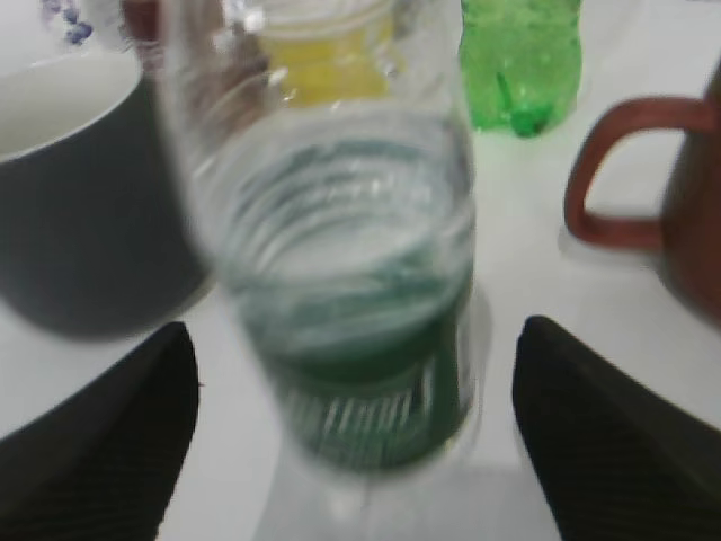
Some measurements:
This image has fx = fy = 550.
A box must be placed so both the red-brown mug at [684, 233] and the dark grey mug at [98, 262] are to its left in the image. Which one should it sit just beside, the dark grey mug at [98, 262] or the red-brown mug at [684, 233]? The red-brown mug.
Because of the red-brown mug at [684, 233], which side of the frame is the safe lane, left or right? Left.
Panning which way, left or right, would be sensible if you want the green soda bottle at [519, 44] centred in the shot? Right.
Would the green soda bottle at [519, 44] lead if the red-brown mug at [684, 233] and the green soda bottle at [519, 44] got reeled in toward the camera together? No.
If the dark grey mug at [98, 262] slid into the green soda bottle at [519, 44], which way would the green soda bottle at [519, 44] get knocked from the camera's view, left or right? Right.
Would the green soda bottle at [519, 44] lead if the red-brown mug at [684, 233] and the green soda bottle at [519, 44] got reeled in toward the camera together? No.
